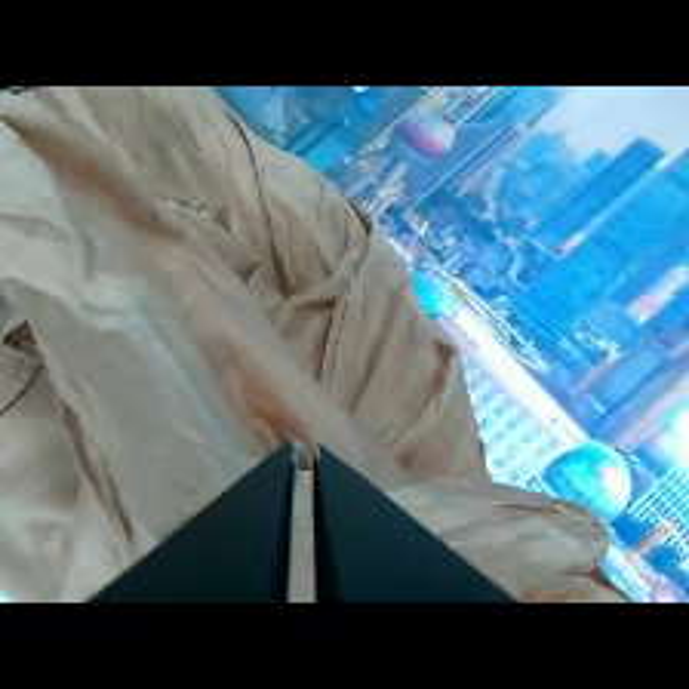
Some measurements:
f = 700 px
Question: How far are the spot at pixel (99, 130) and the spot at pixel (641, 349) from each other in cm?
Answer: The vector from the spot at pixel (99, 130) to the spot at pixel (641, 349) has a length of 46.3cm.

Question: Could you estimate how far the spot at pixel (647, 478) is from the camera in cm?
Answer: The spot at pixel (647, 478) lies at roughly 42.8cm from the camera.

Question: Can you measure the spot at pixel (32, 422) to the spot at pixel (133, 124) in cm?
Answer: In the real scene, the spot at pixel (32, 422) and the spot at pixel (133, 124) are separated by 26.9cm, point to point.

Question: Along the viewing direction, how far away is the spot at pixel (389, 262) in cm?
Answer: The z-distance from the camera to the spot at pixel (389, 262) is 51.8cm.

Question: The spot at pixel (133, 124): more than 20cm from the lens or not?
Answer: Yes.

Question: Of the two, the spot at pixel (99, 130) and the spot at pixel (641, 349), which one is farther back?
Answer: Checking the spot at pixel (99, 130) against the spot at pixel (641, 349), the farther from the camera turns out to be the spot at pixel (99, 130).

